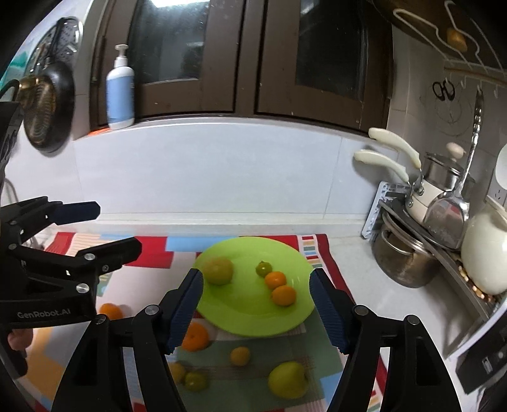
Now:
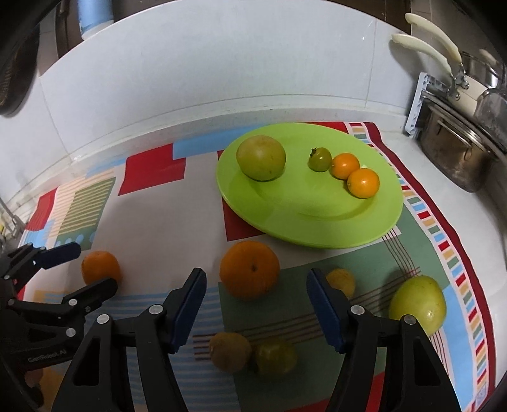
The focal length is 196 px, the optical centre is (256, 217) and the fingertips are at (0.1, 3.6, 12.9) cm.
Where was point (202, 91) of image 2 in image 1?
[192, 203]
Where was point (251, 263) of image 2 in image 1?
[192, 334]
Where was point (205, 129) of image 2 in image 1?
[191, 231]
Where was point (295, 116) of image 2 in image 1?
[258, 230]
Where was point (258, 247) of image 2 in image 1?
[198, 326]
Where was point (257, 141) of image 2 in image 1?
[214, 262]
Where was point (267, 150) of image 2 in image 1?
[221, 268]
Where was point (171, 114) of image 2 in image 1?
[168, 214]
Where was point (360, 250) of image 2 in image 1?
[268, 339]
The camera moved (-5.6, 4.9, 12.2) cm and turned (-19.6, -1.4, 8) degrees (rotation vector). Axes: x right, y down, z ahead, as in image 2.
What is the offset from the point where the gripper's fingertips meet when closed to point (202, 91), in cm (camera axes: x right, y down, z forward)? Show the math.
Same point in image 1: (192, 203)
Lens distortion: too large to triangulate
Estimated depth ≈ 24.0 cm
Right of the camera ≈ -8.1 cm
Down from the camera ≈ -18.9 cm
Offset = (right, down, depth) - fingertips = (-8.1, -18.9, 24.0) - (0.1, 3.6, 12.9) = (-8.2, -22.5, 11.1) cm
Would the fingertips close on that exact spot? no
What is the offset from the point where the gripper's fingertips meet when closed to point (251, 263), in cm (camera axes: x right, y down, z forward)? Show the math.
Same point in image 1: (192, 334)
Lens distortion: too large to triangulate
Estimated depth ≈ 12.1 cm
Right of the camera = (x - centre x) * depth / focal length = (251 - 256) * 12.1 / 196 = -0.3 cm
Down from the camera = (y - centre y) * depth / focal length = (263 - 217) * 12.1 / 196 = 2.8 cm
Offset = (right, down, depth) - fingertips = (-0.3, 2.8, 12.1) - (0.1, 3.6, 12.9) = (-0.4, -0.8, -0.8) cm
Would the fingertips close on that exact spot? yes
